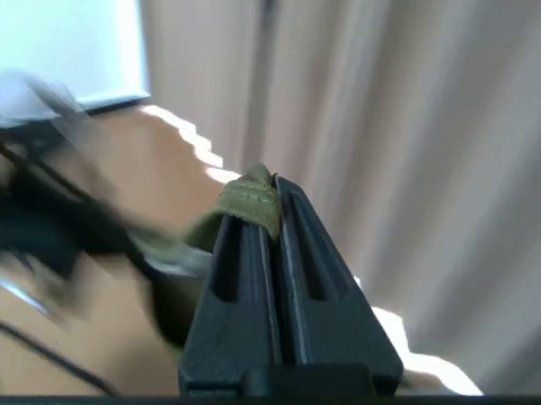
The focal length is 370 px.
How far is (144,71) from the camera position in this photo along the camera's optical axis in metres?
1.707

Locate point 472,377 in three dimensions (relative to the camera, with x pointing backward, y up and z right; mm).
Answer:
(-988, -456, 523)

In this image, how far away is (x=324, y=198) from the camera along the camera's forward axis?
113.8 centimetres

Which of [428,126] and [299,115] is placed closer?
[428,126]

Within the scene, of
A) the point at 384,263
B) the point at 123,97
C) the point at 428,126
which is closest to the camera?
the point at 428,126

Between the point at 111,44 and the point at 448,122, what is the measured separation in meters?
1.670

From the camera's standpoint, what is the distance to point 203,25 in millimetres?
1219

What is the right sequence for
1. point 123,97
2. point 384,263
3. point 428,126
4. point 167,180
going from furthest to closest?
point 123,97, point 167,180, point 384,263, point 428,126

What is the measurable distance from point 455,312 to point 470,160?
42.5cm

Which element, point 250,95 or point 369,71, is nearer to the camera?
point 369,71

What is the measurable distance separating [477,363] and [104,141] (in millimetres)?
1654

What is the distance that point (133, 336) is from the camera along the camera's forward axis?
1.002m

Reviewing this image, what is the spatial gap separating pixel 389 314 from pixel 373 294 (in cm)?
7.1

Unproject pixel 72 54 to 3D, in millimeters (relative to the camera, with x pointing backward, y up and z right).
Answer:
(-1708, 728, -970)

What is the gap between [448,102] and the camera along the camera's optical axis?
0.764m

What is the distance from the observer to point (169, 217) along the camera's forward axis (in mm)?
1346

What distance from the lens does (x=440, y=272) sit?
0.952m

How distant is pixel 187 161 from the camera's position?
1599mm

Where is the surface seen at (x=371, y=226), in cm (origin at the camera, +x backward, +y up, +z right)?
(-104.5, -6.7, 27.7)

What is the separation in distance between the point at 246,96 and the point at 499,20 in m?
0.736

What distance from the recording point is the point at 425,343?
1045 millimetres

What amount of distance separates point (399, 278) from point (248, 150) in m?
0.648

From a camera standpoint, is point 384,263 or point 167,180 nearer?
point 384,263
